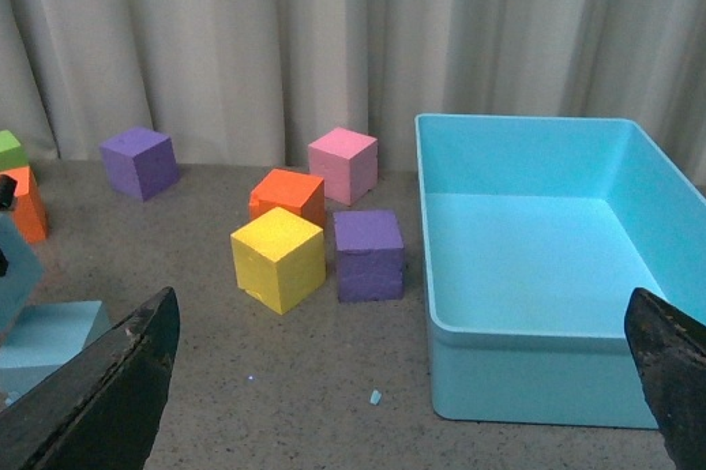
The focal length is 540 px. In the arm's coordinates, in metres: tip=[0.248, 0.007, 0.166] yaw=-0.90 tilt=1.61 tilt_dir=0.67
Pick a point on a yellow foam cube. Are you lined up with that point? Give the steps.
Yellow foam cube: at (278, 249)
Spot straight below the gripper: below the image
Error right in the image ≈ -0.071 m
Error up in the image ≈ 0.298 m
Image right, in the arm's axes = (cos(yaw), sin(yaw)) = (cos(-0.90), sin(-0.90)) = (0.622, -0.783)
Image up, in the arm's axes = (-sin(yaw), cos(yaw)) = (0.783, 0.622)
Move = error right · image right + error up · image up = -0.071 · (0.622, -0.783) + 0.298 · (0.783, 0.622) = (0.189, 0.241) m
New position = tip + move = (0.248, 0.007) + (0.189, 0.241) = (0.437, 0.248) m
Length of the move = √(0.189² + 0.241²) = 0.306 m
Lined up (within 0.02 m)? 0.306 ≥ 0.02, so no
